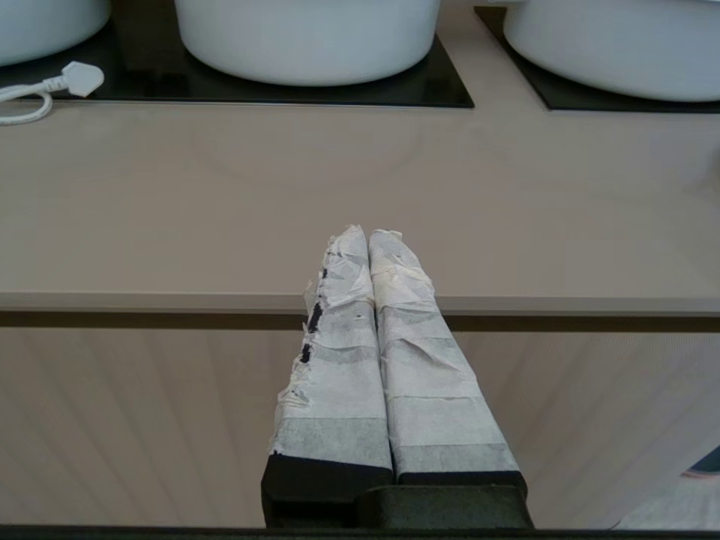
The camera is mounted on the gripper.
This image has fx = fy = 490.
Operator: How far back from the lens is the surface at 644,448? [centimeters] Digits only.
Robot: 49.7
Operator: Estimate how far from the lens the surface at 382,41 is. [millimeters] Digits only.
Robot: 506
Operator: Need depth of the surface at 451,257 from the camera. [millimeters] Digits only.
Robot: 359
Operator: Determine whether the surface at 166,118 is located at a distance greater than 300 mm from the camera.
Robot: Yes
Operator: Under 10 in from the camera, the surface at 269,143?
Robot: No
